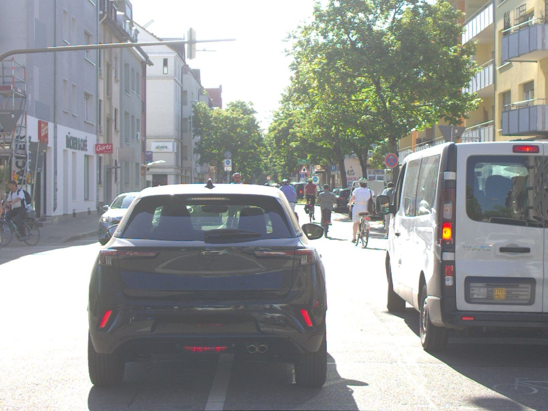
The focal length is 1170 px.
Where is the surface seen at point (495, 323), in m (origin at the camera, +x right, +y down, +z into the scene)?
(1.88, 0.99, 9.96)

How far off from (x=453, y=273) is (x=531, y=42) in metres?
33.7

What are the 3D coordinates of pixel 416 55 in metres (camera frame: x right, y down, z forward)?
(5.60, -5.82, 45.93)

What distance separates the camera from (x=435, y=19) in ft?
163

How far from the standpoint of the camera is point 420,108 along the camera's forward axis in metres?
50.7

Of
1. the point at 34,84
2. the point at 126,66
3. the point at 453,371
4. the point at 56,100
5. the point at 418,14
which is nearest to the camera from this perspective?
the point at 453,371

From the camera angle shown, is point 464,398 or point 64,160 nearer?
point 464,398

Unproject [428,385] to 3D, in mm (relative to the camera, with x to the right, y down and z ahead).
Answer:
(1212, 1408, 9226)

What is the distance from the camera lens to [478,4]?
61.4 m

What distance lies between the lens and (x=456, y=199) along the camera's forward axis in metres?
10.1

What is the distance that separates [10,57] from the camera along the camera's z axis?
40.1 m

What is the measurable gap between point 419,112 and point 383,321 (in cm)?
3797

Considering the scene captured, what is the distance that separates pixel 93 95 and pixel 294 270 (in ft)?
147

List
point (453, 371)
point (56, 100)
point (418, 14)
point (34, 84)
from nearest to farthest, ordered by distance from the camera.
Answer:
point (453, 371) < point (34, 84) < point (56, 100) < point (418, 14)

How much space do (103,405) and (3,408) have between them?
69 centimetres

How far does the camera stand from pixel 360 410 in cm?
808

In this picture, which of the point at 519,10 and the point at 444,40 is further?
the point at 519,10

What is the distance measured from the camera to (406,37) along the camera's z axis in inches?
1896

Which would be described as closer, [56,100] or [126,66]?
[56,100]

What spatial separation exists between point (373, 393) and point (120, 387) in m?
1.89

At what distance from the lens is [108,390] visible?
27.8 feet

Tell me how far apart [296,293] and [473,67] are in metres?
43.2

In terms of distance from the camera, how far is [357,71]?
4822 centimetres
